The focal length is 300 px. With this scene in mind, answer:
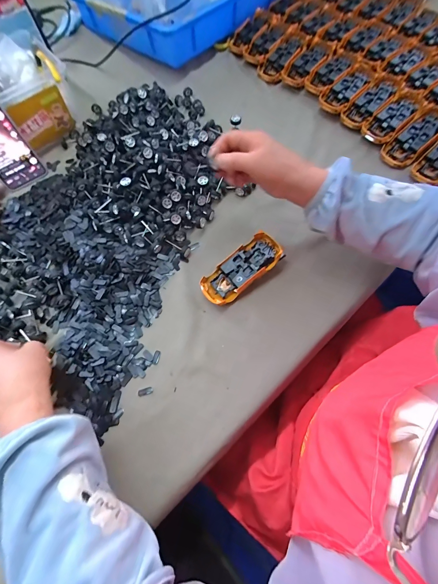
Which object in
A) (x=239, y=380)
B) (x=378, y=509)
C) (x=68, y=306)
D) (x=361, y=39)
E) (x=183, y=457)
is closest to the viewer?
(x=378, y=509)

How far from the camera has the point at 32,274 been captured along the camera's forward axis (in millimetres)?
466

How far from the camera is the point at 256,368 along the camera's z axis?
40.8 centimetres

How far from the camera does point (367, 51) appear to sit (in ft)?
1.989

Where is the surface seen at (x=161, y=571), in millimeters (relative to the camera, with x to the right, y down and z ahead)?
(-47, 228, 242)

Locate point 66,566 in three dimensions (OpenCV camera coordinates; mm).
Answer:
(-111, 200, 215)

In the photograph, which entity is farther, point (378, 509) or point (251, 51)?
point (251, 51)

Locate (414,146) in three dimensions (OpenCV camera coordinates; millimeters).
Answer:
(340, -252, 513)

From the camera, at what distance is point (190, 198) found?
1.575 ft

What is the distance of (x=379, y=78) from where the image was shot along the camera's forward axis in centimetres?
56.7

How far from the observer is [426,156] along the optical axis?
50.3cm

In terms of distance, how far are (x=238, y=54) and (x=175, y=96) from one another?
19.1 centimetres

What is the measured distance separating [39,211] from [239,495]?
578mm

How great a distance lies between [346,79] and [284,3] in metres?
0.300

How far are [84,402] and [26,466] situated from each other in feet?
0.467

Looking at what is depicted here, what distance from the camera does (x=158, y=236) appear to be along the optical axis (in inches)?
18.78

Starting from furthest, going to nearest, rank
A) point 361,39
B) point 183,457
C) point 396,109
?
point 361,39 > point 396,109 > point 183,457

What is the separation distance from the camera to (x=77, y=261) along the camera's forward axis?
0.465m

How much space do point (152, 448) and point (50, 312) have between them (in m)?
0.256

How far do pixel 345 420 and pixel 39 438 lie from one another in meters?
0.274

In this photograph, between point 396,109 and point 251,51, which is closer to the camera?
point 396,109

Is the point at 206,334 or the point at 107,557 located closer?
the point at 107,557

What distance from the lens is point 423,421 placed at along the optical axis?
0.685ft
